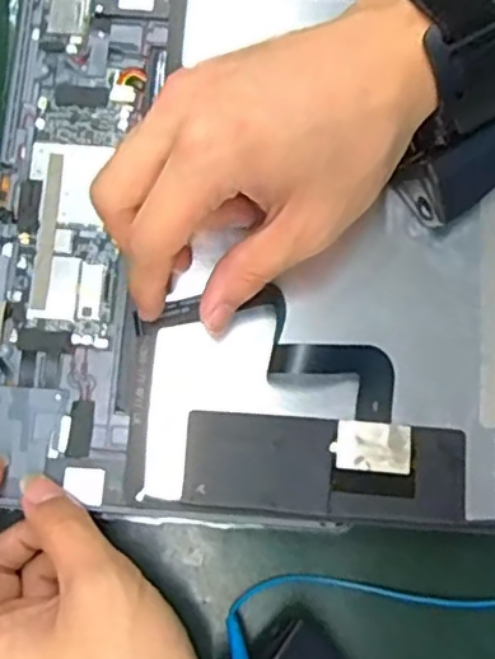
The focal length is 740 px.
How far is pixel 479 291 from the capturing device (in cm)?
33.0

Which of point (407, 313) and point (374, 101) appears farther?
point (407, 313)

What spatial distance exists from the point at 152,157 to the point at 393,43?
0.097 m

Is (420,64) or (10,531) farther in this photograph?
(10,531)

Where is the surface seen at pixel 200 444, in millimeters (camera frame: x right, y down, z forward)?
(-20, 48, 305)

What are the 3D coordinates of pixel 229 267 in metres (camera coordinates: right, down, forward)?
(-0.007, -0.024, 0.295)

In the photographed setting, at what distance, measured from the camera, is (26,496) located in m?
0.295

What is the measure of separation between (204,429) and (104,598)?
0.081 metres

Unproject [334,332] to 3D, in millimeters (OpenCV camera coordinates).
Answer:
(37, 2, 321)

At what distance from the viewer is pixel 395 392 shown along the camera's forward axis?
0.315 metres

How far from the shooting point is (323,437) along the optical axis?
309 millimetres

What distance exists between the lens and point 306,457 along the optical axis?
1.002ft

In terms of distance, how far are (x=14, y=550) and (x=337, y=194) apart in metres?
0.198

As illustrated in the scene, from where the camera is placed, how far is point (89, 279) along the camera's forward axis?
0.333 m

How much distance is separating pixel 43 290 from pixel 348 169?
5.70 inches

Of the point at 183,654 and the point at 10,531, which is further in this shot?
the point at 10,531

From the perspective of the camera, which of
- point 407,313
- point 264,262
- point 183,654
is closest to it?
point 183,654

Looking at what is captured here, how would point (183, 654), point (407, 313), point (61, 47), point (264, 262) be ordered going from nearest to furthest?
point (183, 654)
point (264, 262)
point (407, 313)
point (61, 47)

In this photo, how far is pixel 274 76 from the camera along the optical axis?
26.5cm

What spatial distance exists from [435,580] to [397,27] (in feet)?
0.754

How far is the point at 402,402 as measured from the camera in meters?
0.314

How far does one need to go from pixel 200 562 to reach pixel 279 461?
6.6 cm

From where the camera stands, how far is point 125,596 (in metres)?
0.257
